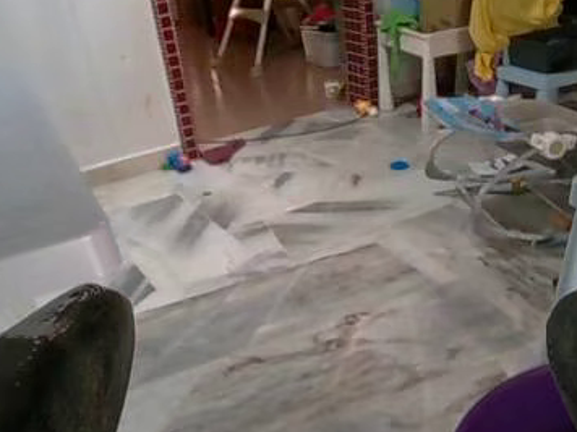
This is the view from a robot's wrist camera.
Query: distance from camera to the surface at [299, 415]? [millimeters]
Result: 1283 mm
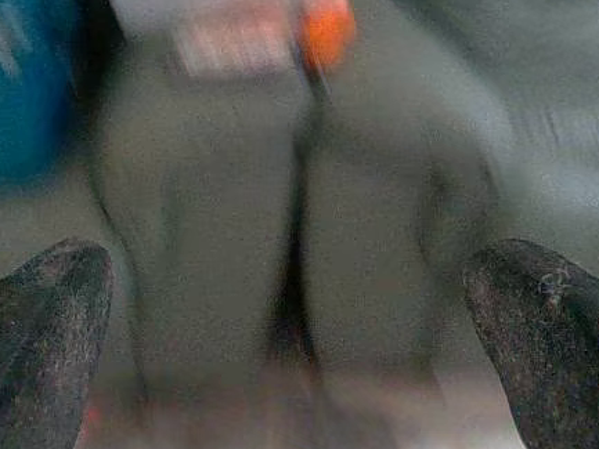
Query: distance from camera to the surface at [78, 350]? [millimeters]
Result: 78 mm
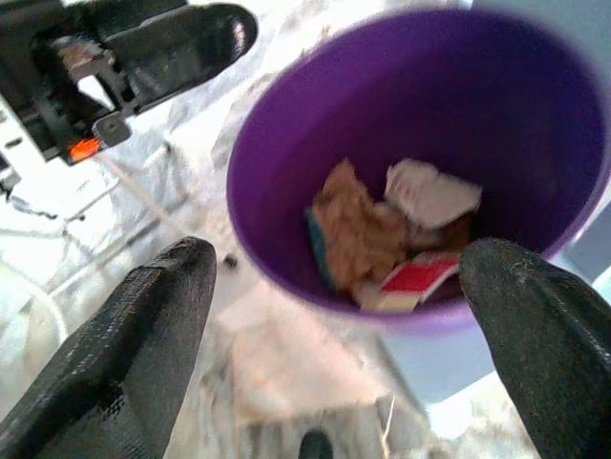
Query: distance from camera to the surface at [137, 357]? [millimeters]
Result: 61 mm
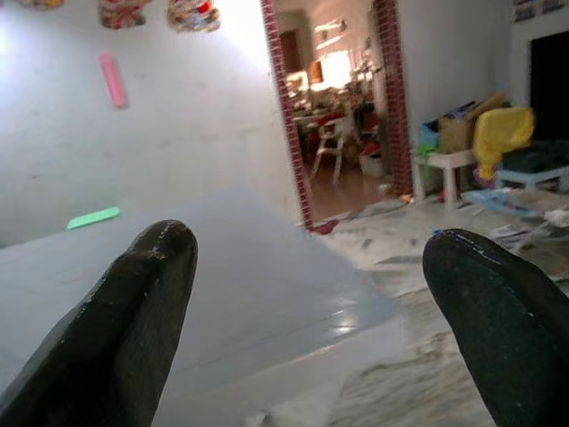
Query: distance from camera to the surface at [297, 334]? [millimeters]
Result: 330 mm
